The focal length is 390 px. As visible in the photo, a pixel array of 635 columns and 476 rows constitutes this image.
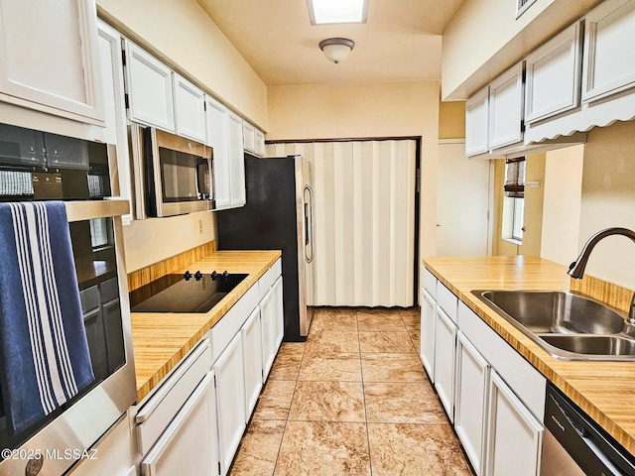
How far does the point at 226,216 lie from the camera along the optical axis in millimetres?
3535

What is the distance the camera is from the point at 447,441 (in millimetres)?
2197

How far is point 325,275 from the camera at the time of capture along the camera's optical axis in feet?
15.1

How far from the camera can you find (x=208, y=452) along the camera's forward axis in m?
1.62

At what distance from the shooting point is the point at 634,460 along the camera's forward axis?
0.85 metres

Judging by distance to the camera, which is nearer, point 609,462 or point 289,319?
point 609,462

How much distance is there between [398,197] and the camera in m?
4.42

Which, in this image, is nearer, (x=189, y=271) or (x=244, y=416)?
(x=244, y=416)

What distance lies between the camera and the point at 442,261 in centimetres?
286

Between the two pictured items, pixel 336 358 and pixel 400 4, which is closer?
pixel 400 4

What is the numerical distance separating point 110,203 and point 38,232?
0.20 metres

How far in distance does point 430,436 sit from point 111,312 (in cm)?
199

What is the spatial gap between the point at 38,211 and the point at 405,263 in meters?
4.12

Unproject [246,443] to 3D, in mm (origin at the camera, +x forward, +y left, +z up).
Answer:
(2219, 401, -1164)

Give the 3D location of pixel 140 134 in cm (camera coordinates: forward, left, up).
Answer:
(160, 72, 42)

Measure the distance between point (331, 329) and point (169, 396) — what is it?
2.84 metres

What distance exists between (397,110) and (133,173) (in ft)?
10.9

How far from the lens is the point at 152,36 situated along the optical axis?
1.76m

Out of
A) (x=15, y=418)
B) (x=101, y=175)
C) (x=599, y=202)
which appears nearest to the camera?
(x=15, y=418)

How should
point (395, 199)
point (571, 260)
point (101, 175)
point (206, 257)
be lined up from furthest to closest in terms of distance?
point (395, 199), point (206, 257), point (571, 260), point (101, 175)

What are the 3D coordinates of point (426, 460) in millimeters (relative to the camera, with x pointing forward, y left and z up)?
(2051, -568, -1164)

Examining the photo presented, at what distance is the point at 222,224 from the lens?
3.56m

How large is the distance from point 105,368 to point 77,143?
504 mm
